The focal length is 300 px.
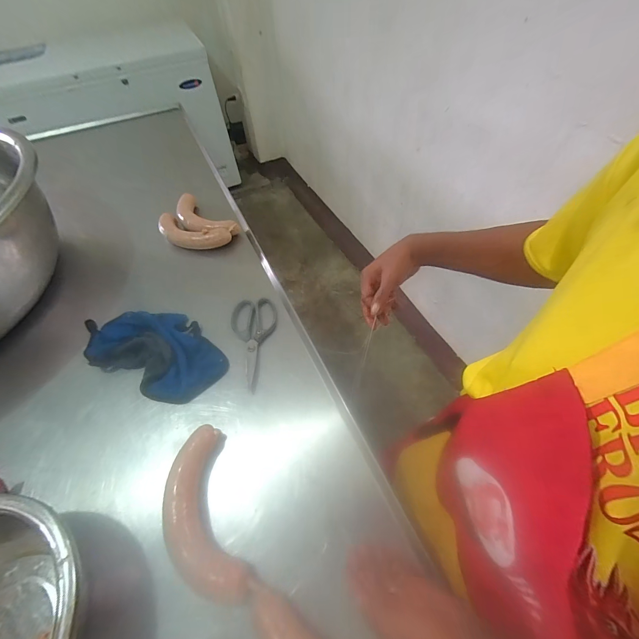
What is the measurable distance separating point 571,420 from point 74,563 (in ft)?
1.65

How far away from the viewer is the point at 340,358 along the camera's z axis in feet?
4.77

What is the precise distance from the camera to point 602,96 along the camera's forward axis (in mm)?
575

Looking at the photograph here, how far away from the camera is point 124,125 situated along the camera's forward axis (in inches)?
49.34

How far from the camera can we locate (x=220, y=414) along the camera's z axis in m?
0.52

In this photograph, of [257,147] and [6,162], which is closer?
[6,162]

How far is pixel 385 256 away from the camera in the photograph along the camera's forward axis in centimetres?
48.1

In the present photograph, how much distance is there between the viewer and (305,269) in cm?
186.0

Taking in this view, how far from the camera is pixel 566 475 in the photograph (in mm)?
199

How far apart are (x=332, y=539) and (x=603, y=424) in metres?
0.36

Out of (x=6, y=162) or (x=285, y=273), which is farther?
(x=285, y=273)

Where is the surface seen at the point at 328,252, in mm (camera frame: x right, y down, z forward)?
(59, -423, 1917)

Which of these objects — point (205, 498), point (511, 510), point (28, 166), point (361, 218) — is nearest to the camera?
point (511, 510)

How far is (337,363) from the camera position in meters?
1.44

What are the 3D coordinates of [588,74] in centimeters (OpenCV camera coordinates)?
(52.0, -47.3, 58.2)

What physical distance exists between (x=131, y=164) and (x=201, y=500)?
5.147 feet

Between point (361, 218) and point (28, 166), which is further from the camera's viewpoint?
point (361, 218)

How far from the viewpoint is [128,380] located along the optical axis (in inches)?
21.98

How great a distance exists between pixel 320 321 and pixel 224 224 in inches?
34.67

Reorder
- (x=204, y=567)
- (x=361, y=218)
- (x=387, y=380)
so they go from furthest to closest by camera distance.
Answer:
(x=361, y=218), (x=387, y=380), (x=204, y=567)

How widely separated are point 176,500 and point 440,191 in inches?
46.58

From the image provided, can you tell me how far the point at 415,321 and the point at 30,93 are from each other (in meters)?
2.22

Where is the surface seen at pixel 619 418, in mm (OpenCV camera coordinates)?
(171, 56, 172)
